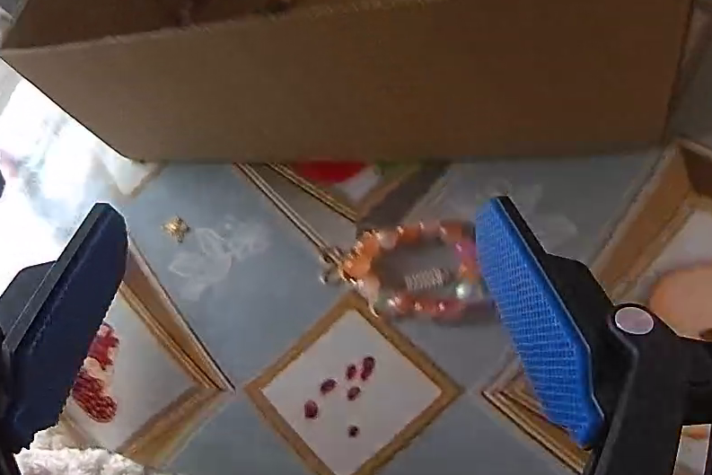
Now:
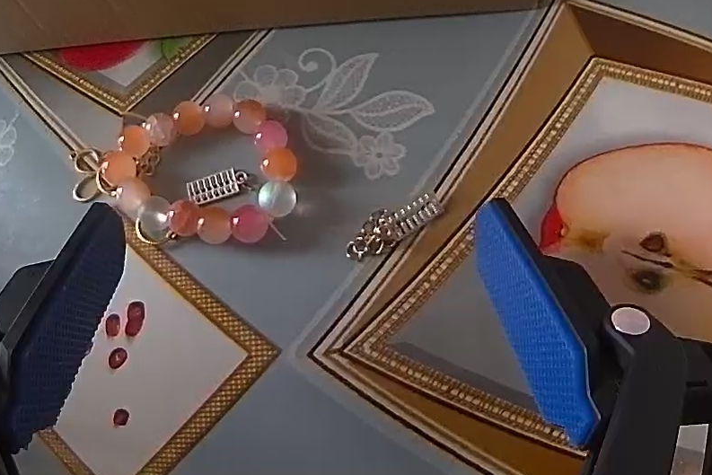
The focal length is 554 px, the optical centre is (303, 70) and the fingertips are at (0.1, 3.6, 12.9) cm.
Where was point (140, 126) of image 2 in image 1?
[373, 234]
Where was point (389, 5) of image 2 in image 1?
[551, 150]
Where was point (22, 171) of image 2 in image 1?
[276, 260]
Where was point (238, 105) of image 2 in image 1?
[443, 223]
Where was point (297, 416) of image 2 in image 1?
[470, 432]
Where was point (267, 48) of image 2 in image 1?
[462, 177]
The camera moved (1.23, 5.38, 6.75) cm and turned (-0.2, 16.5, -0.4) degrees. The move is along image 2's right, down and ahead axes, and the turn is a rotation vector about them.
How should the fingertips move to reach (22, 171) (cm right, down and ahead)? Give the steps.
Match in image 1: (276, 260)
Lens distortion: noticeable, but triangulation still works here
Corrected for the turn = (276, 260) rotated by (0.2, -16.5, 0.4) degrees = (108, 268)
Parallax in y = 268 - 171 = 97 px
Pixels from centre = 268 - 70 = 198 px
Depth = (focal length × move down - pixels from centre × move ahead) / parallax = (554 × 5.38 - 198 × 6.75) / 97 = (2980.52 - 1336.5) / 97 = 1644.02 / 97 = 16.9 cm
Right of the camera ≈ -9.6 cm
Down from the camera ≈ 3.5 cm
Offset = (right, down, depth) - fingertips = (-9.6, 3.5, 16.9) - (0.1, 3.6, 12.9) = (-9.7, -0.1, 4.0) cm
Between the fingers? no
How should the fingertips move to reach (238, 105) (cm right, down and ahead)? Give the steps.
Match in image 1: (443, 223)
Lens distortion: too large to triangulate
Depth by eye ≈ 15.9 cm
Right of the camera = (x - centre x) × depth / focal length = (238 - 303) × 15.9 / 554 = -1.9 cm
Down from the camera = (y - centre y) × depth / focal length = (105 - 70) × 15.9 / 554 = 1.0 cm
Offset = (right, down, depth) - fingertips = (-1.9, 1.0, 15.9) - (0.1, 3.6, 12.9) = (-2.0, -2.6, 3.0) cm
Between the fingers? no
